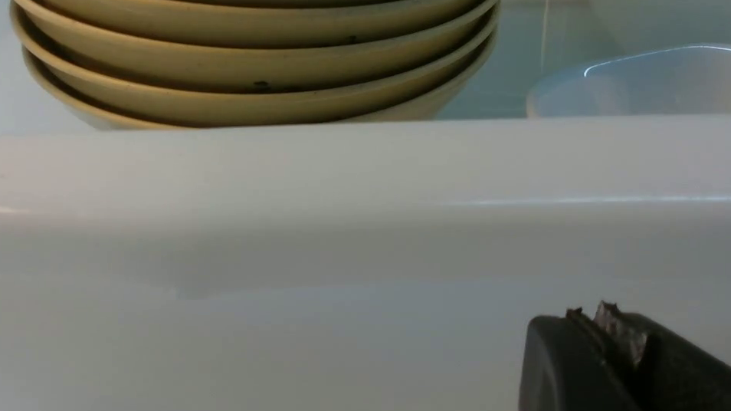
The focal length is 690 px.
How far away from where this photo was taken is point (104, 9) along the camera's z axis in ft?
0.703

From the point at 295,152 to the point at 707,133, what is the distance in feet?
0.253

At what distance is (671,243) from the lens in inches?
5.09

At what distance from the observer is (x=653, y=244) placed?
12.9 cm

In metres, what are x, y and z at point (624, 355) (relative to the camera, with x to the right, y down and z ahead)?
(0.038, 0.022, 0.104)

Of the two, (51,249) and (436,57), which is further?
(436,57)

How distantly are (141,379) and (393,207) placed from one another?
0.094 metres

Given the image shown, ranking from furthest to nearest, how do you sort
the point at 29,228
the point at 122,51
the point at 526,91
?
the point at 526,91, the point at 122,51, the point at 29,228

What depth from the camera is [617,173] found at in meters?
0.126

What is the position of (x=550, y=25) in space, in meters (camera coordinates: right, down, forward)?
(0.129, -0.126, 0.492)

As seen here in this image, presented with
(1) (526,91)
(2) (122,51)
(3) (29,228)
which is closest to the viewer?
(3) (29,228)

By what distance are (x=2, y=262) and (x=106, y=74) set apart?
0.126 m

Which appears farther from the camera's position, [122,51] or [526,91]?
[526,91]

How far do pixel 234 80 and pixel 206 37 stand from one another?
1.6 centimetres

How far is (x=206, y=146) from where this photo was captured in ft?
0.413

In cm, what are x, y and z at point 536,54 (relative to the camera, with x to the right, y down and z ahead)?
(11.1, -9.8, 45.8)

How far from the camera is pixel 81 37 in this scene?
0.223 m

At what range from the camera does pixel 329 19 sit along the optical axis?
21.3 cm

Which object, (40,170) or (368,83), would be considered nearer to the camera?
(40,170)

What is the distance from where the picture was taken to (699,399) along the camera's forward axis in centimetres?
9.3

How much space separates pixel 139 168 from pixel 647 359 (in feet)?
0.289

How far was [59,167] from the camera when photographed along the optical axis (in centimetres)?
12.2
